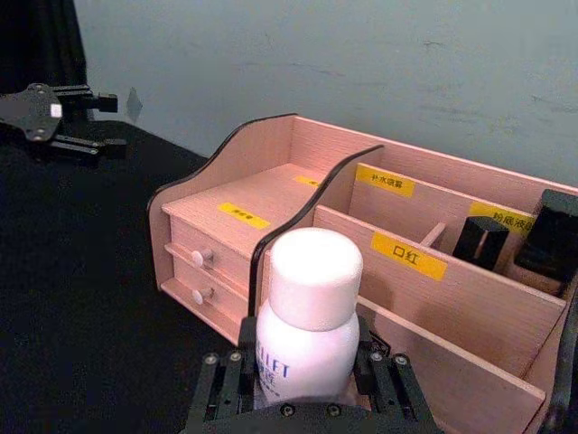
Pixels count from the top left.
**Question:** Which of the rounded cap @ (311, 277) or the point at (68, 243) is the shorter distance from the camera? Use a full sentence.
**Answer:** In this photo, of the rounded cap @ (311, 277) and the point at (68, 243), the one closer to the camera is the rounded cap @ (311, 277).

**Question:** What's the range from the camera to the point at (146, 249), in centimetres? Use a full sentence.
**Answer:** Seen from the camera, the point at (146, 249) lies at a depth of 37.5 cm.

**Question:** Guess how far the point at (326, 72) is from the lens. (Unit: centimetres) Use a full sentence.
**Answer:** Along the camera's viewing axis, the point at (326, 72) is 44.1 cm out.

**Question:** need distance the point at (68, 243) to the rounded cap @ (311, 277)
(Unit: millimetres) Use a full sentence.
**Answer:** Taking depth into account, the point at (68, 243) and the rounded cap @ (311, 277) are 347 mm apart.

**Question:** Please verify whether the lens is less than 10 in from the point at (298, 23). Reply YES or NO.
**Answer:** NO.

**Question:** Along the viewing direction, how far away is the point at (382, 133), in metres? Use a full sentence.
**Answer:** The point at (382, 133) lies at roughly 0.418 m from the camera.

